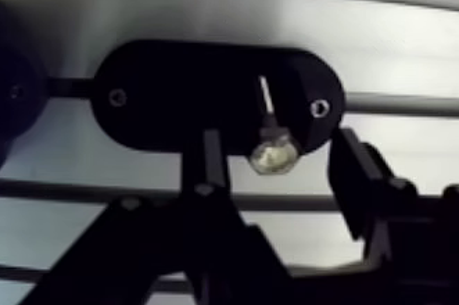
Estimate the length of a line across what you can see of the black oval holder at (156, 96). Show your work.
Actual span ≈ 10.5 cm
Edge pixels: (88, 91), (344, 106)
Span in the image = √((344 - 88)² + (106 - 91)²) = 256 px
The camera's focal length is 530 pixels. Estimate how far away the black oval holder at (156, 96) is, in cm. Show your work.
Depth = focal length × actual span / span in the image = 530 × 10.5 / 256 = 21.7 cm
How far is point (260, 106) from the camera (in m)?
0.195
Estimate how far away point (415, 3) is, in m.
0.216
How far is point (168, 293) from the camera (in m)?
0.255
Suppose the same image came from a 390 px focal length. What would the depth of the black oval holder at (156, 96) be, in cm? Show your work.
Depth = focal length × actual span / span in the image = 390 × 10.5 / 256 = 16.0 cm
